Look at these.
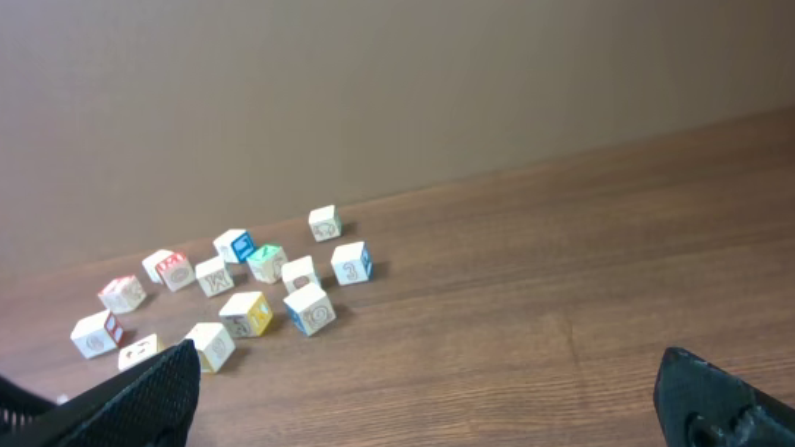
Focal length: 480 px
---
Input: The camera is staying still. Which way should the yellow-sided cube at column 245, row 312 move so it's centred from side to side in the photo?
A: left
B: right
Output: B
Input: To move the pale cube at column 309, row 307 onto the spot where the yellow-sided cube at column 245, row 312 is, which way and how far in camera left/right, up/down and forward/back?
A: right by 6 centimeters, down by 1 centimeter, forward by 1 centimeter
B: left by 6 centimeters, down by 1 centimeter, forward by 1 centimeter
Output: B
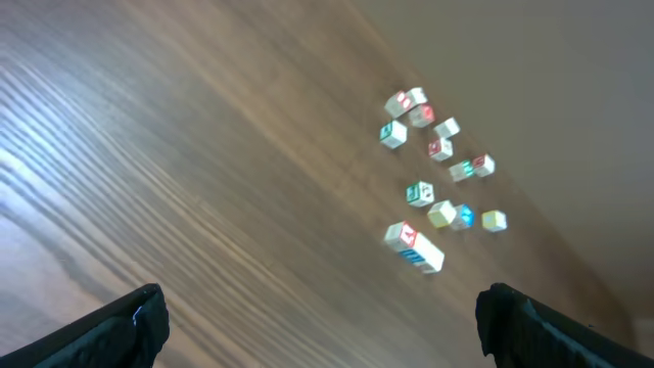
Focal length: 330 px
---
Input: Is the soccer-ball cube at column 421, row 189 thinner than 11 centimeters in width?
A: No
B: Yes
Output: B
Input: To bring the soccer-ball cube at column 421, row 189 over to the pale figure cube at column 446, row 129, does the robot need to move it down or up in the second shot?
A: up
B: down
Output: A
